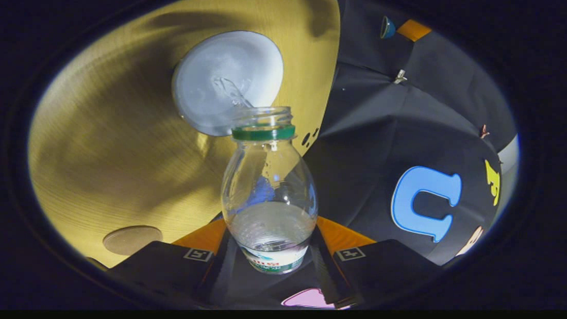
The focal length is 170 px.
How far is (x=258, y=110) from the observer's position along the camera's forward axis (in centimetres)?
7.8

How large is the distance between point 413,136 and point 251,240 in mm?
534

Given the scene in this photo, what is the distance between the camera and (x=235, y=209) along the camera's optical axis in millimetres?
88

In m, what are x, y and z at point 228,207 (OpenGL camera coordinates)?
(-0.032, -0.033, -0.090)

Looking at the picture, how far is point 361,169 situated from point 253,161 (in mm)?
473

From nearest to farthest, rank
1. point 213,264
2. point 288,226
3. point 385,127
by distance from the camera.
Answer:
point 213,264 < point 288,226 < point 385,127

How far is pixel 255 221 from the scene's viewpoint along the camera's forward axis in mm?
86

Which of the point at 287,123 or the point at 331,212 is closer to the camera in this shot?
the point at 287,123

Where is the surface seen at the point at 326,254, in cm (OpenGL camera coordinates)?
(2.5, -6.0, -7.6)

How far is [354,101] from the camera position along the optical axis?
1.641 feet

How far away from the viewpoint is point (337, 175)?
1.671 ft

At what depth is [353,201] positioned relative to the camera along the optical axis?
1.500 ft

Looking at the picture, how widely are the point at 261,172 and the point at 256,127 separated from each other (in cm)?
2.6

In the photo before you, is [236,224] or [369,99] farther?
[369,99]

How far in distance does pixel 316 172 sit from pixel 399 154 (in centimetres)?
28.6

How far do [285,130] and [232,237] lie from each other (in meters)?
0.089

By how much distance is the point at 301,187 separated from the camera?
0.088m

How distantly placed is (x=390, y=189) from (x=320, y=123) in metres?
0.344

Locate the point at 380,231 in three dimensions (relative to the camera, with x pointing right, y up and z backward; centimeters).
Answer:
(28.1, -23.4, -37.1)

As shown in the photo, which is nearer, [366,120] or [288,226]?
[288,226]

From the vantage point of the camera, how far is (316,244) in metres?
0.096

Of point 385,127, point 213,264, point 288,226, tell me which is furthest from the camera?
point 385,127

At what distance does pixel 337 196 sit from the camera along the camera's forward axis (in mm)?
486
